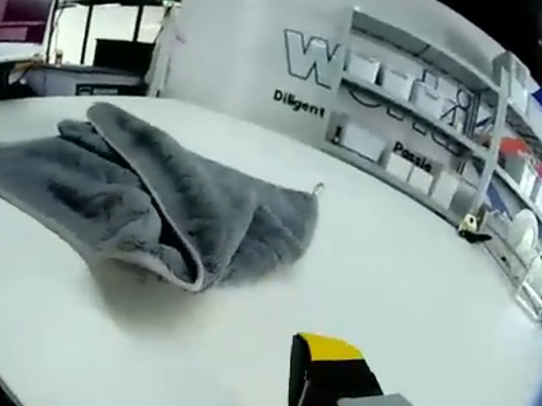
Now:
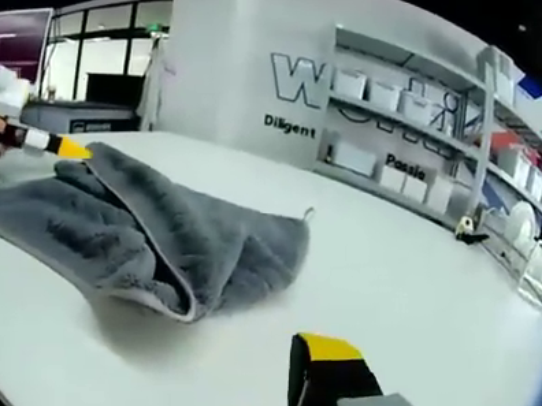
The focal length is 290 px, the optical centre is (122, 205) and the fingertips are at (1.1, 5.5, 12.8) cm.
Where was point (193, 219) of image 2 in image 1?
[202, 182]
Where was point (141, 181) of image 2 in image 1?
[147, 141]
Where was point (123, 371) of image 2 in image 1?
[123, 341]
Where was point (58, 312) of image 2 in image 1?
[55, 277]
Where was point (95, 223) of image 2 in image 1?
[97, 182]
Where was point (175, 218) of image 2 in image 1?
[183, 180]
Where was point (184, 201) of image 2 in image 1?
[192, 164]
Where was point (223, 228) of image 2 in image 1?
[233, 195]
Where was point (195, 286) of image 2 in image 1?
[202, 253]
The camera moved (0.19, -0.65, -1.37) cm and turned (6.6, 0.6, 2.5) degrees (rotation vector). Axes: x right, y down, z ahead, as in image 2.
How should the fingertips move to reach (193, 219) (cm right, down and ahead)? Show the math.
In image 1: (202, 182)
Lens distortion: small
Corrected for the turn = (202, 182) rotated by (-6.6, -0.6, -2.5) degrees = (198, 212)
Shift in y = 212 − 219 = -7 px, too small to triangulate
Depth ≈ 27.2 cm
Right of the camera ≈ 6.8 cm
Down from the camera ≈ 1.4 cm
From the fingertips = (right, down, depth) − fingertips = (6.8, 1.4, 27.2) − (1.1, 5.5, 12.8) = (5.7, -4.1, 14.4) cm
Is that point where the fingertips would close? no
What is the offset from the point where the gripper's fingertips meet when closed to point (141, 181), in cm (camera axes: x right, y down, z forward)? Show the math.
In image 1: (147, 141)
Lens distortion: small
Corrected for the turn = (147, 141) rotated by (-6.6, -0.6, -2.5) degrees = (141, 174)
Shift in y = 174 − 181 = -7 px, too small to triangulate
Depth ≈ 35.3 cm
Right of the camera = (x − centre x) × depth ÷ focal length = (141 − 122) × 35.3 ÷ 290 = 2.3 cm
Down from the camera = (y − centre y) × depth ÷ focal length = (181 − 205) × 35.3 ÷ 290 = -2.9 cm
From the fingertips = (right, down, depth) − fingertips = (2.3, -2.9, 35.3) − (1.1, 5.5, 12.8) = (1.2, -8.4, 22.5) cm
Is that point where the fingertips would close? no
